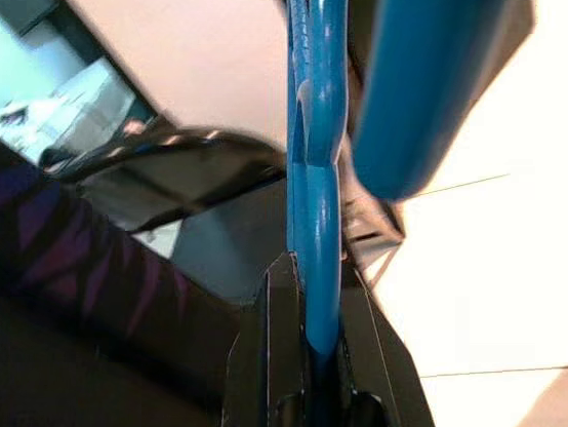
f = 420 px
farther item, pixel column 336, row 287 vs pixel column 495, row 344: Pixel column 495, row 344.
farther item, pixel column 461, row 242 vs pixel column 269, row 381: Pixel column 461, row 242.
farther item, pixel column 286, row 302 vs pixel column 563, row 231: Pixel column 563, row 231.
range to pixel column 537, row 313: 73.7 cm.
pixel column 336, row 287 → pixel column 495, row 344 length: 79.1 cm.
